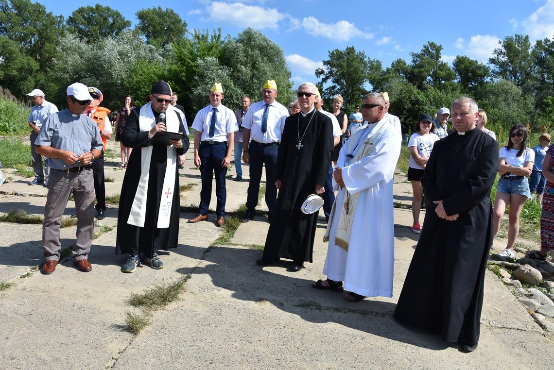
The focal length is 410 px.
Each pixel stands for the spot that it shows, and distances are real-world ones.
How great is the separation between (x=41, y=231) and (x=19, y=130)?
15.1 metres

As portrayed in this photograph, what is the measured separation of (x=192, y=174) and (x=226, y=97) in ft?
76.0

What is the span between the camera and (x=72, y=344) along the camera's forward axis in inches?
117

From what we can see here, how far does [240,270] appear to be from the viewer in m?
4.65

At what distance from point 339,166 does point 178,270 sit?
2.09m

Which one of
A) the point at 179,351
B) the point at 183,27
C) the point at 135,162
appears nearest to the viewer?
the point at 179,351

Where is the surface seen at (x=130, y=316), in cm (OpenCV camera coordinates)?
(-114, 103, 323)

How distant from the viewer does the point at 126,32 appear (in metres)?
41.5

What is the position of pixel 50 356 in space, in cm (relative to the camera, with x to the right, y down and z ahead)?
(-154, 117, 280)

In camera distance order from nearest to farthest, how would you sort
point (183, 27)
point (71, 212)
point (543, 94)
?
point (71, 212) → point (543, 94) → point (183, 27)

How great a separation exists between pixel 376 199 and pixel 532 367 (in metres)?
1.76

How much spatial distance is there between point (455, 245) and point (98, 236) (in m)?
4.43

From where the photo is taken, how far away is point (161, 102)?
4.51 meters

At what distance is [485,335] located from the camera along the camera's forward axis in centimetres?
353

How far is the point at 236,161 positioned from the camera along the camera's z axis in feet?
34.2

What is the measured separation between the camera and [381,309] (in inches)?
154

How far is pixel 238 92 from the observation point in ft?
110

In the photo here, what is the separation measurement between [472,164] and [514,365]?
1.55 meters

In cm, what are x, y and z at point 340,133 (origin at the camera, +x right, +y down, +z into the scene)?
(98, -80, 634)

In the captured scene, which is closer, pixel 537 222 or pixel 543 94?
pixel 537 222

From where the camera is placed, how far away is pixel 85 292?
3824 mm

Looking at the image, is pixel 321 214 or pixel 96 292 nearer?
pixel 96 292

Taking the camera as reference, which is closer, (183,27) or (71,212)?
(71,212)
